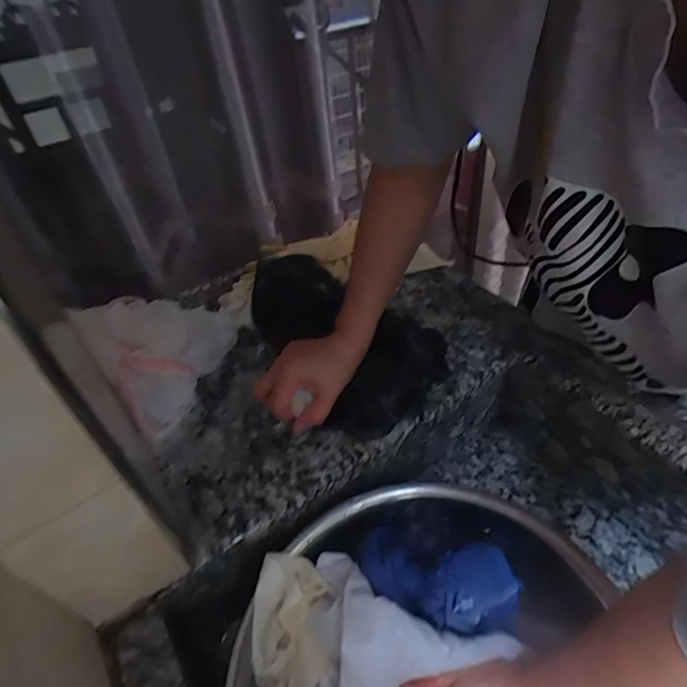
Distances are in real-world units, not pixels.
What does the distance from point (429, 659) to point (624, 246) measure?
14.91 inches

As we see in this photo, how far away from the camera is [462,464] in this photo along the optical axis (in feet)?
2.120

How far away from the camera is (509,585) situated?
432mm

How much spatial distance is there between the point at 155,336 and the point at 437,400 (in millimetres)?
356

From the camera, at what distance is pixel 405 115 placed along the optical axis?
374 mm

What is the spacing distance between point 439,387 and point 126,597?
36.3cm

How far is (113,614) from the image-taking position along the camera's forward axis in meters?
0.377

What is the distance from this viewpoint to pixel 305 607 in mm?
451

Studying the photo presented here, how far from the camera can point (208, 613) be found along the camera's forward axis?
49.1cm

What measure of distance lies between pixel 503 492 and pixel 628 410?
19.7 cm

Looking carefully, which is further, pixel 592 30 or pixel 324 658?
pixel 324 658

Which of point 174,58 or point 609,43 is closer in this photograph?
point 609,43

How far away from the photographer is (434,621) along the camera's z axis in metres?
0.436

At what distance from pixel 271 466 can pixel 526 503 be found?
343mm

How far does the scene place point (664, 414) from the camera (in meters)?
0.476

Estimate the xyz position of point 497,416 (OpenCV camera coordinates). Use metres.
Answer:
(0.224, 0.106, 0.670)

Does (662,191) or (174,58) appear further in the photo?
(174,58)

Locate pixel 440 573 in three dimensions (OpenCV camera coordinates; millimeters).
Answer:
(92, 216, 432)

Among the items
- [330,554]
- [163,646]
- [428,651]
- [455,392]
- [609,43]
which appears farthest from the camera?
[455,392]

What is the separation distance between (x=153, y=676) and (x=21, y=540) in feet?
0.525

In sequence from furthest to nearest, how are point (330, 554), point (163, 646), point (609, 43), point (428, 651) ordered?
point (330, 554)
point (428, 651)
point (163, 646)
point (609, 43)

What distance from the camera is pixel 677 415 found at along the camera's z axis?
47.0cm

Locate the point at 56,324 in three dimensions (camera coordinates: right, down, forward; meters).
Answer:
(-0.339, -0.023, 0.543)
